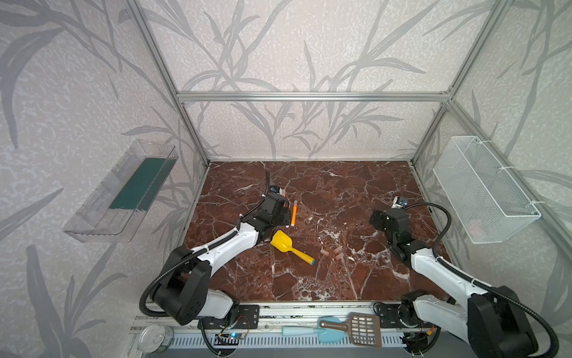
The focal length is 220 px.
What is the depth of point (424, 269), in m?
0.577
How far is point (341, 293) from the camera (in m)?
0.805
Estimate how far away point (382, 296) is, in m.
0.799
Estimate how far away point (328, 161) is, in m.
1.243
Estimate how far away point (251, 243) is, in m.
0.600
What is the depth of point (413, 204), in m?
0.739
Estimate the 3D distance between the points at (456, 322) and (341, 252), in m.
0.444
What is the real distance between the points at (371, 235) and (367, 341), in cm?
38.4
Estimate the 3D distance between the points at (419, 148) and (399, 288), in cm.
74.7
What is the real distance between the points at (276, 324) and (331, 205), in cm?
52.9
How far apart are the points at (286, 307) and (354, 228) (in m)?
0.421
